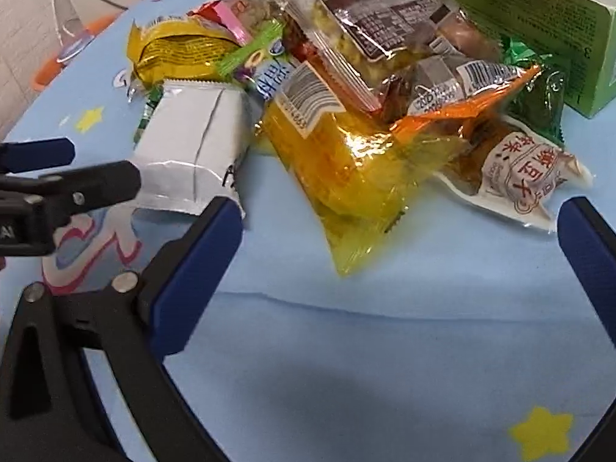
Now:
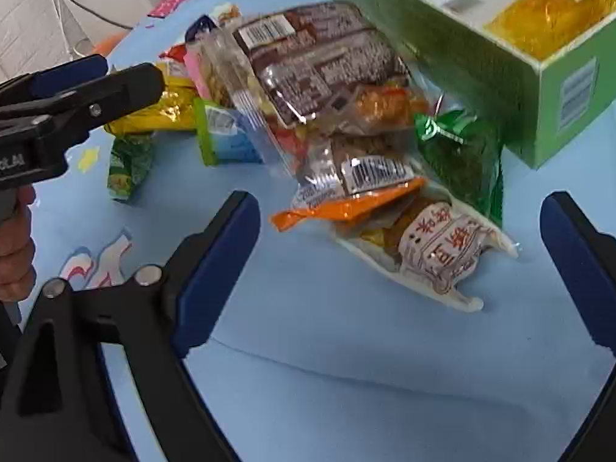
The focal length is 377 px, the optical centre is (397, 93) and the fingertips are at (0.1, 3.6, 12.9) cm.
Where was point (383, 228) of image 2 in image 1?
[461, 155]
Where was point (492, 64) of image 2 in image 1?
[563, 13]
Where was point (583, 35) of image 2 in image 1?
out of view
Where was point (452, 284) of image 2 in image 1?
[539, 201]
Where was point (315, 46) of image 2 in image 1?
out of view
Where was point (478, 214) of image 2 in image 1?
[554, 145]
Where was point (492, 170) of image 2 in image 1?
[563, 107]
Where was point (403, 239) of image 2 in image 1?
[489, 159]
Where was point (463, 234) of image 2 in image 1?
[549, 155]
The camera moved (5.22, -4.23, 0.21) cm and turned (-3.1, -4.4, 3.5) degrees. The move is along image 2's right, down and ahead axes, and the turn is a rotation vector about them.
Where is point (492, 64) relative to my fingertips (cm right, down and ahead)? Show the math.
In image 1: (563, 13)
Lens distortion: too large to triangulate
Depth by eye ≈ 16.4 cm
Right of the camera = (x - centre x) * depth / focal length = (492 - 397) * 16.4 / 377 = 4.1 cm
Down from the camera = (y - centre y) * depth / focal length = (64 - 93) * 16.4 / 377 = -1.3 cm
Offset = (right, down, depth) - fingertips = (4.1, -1.3, 16.4) - (0.1, 3.6, 12.9) = (4.0, -4.9, 3.5) cm
Between the fingers? no
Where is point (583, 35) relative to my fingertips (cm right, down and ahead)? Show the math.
In image 1: out of view, so can't triangulate
Depth by eye ≈ 14.2 cm
Right of the camera ≈ 7.8 cm
Down from the camera ≈ -2.4 cm
Offset = (right, down, depth) - fingertips = (7.8, -2.4, 14.2) - (0.1, 3.6, 12.9) = (7.7, -6.0, 1.3) cm
Between the fingers? no
